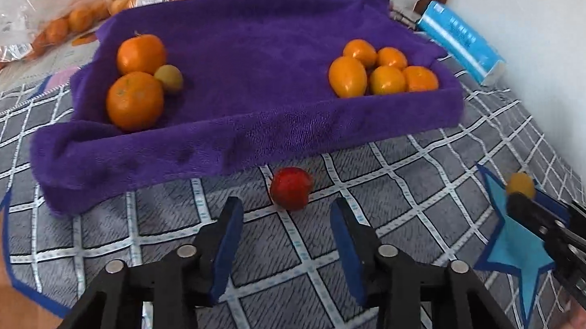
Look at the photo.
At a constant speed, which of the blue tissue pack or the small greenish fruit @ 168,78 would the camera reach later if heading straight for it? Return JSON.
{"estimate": "the blue tissue pack"}
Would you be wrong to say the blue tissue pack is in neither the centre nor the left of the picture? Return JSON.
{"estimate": "no"}
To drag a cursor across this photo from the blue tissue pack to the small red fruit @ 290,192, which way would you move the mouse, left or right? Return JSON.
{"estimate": "left"}
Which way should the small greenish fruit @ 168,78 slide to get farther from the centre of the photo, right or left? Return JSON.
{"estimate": "left"}
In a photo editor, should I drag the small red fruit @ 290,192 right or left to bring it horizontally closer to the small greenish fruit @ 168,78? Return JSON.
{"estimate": "left"}
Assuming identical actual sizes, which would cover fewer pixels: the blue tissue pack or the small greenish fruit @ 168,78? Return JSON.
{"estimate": "the blue tissue pack"}
